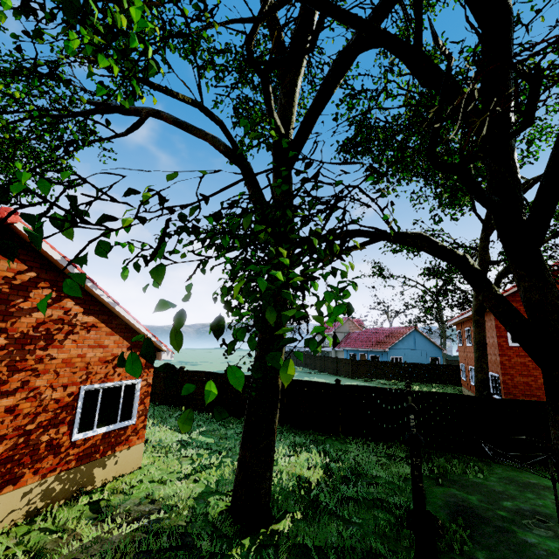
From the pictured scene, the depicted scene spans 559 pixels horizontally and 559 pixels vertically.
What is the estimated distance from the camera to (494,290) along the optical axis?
11.6ft

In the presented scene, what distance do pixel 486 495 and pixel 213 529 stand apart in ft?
26.1

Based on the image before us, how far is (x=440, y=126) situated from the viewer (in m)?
2.97

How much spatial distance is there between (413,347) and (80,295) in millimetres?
43329

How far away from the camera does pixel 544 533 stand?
673 cm

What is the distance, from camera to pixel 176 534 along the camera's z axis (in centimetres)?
609

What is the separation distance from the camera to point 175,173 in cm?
169

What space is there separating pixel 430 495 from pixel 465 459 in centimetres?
343

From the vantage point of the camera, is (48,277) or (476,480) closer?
(48,277)

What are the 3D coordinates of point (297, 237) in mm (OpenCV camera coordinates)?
(161, -382, 2518)

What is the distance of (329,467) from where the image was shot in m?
9.82

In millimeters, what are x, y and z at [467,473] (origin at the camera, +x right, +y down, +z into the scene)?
(6577, 6790, 9766)

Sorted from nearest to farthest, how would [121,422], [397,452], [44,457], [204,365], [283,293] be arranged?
1. [283,293]
2. [44,457]
3. [121,422]
4. [397,452]
5. [204,365]

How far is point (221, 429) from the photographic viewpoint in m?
13.7

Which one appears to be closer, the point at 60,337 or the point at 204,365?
the point at 60,337

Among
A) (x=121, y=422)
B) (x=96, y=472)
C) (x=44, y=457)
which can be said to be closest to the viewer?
(x=44, y=457)

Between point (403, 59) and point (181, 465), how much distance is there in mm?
12228

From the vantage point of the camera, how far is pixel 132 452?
9.17 metres

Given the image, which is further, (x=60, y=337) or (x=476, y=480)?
(x=476, y=480)

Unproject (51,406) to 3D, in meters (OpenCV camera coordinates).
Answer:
(-5.85, 3.25, 7.16)

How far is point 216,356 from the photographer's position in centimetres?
7412

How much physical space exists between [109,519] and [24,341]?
4631 millimetres

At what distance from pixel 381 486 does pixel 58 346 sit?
10267 mm
